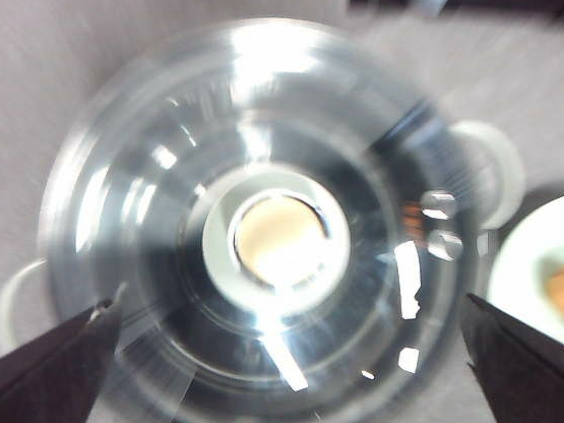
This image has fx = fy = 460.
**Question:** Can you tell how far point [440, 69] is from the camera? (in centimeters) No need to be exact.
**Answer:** The depth is 42 cm.

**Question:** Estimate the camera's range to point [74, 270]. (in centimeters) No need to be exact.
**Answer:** Roughly 26 cm from the viewpoint.

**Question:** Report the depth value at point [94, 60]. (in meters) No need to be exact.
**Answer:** The camera is 0.40 m from point [94, 60].

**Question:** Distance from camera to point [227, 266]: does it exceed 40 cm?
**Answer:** No

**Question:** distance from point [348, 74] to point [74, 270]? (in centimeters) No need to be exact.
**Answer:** Just about 19 cm.

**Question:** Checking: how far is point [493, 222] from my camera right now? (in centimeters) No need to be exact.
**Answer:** It's about 28 cm away.

